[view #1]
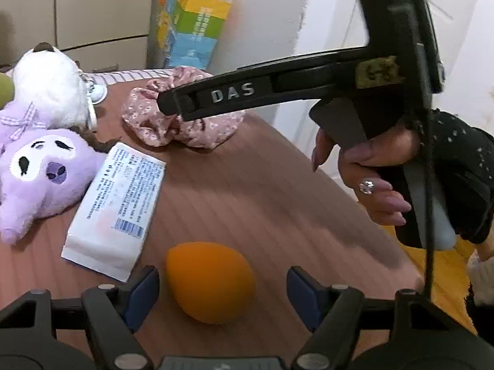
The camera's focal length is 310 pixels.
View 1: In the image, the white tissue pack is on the left.
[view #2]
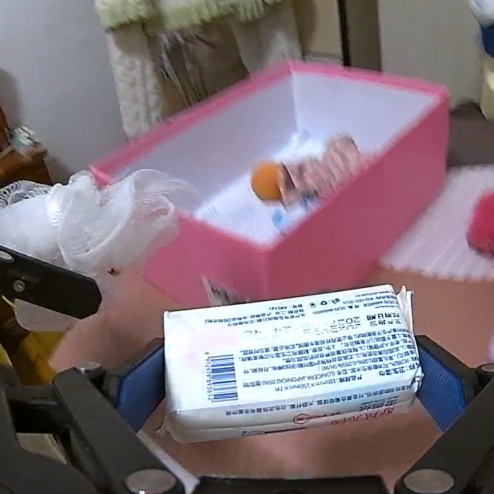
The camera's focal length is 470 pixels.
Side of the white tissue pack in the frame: right.
